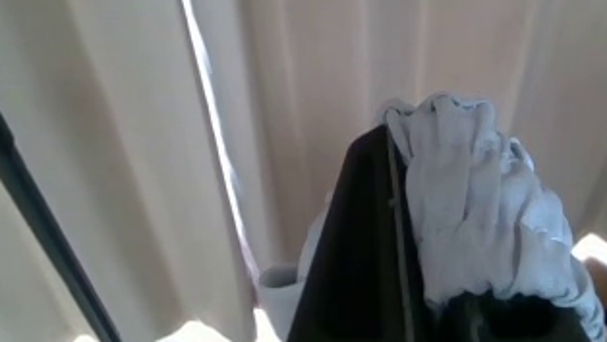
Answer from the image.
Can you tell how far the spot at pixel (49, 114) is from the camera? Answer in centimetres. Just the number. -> 74
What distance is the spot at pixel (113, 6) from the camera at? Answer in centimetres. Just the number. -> 65
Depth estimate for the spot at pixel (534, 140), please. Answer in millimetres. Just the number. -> 924
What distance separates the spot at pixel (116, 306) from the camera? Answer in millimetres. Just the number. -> 1042
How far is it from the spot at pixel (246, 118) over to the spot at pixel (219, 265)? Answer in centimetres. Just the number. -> 32
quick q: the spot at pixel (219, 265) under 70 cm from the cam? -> no
